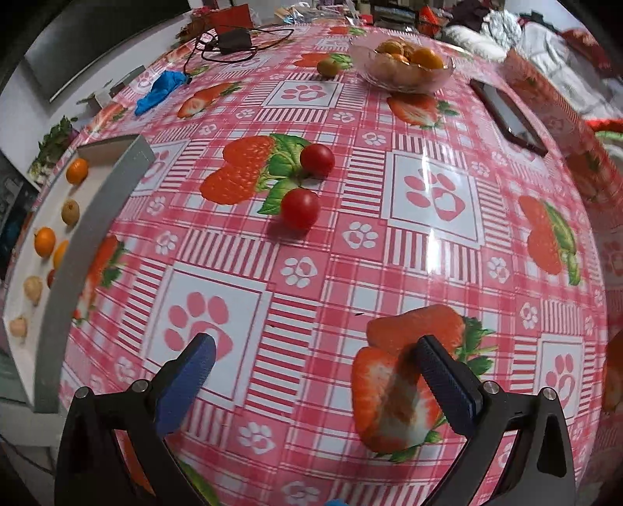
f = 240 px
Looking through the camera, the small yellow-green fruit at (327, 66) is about 20.2 cm away.
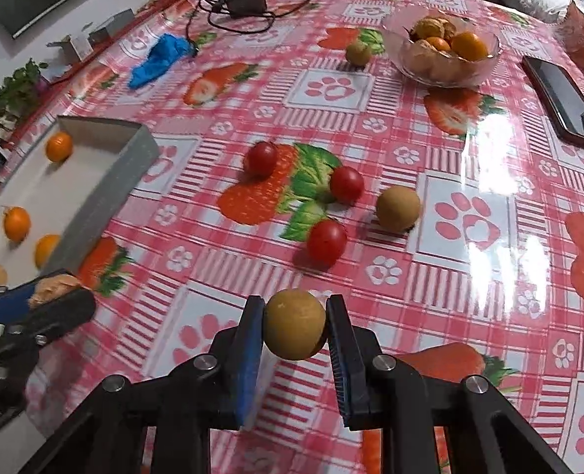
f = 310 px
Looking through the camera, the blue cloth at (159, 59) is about 35.1 cm away.
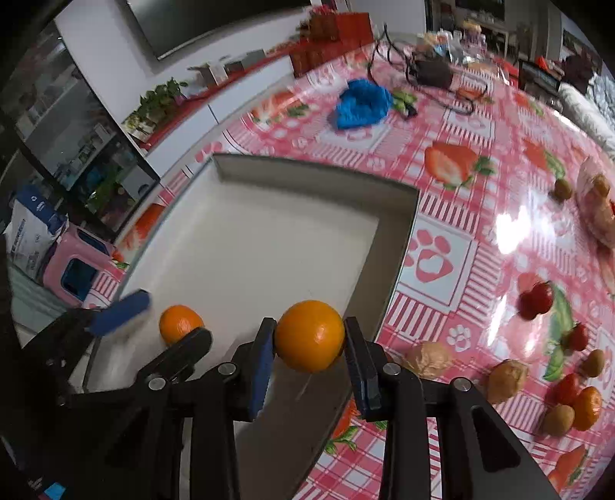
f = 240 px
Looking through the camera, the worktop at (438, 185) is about 18.8 cm away.
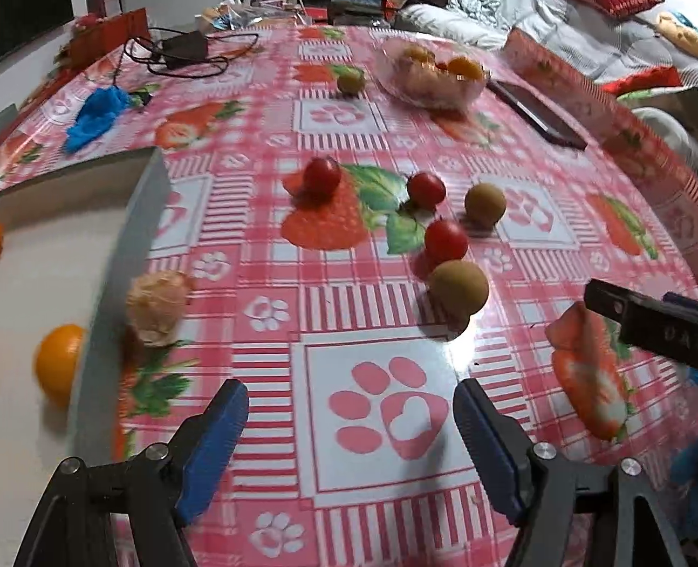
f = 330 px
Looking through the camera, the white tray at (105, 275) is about 10.8 cm away.
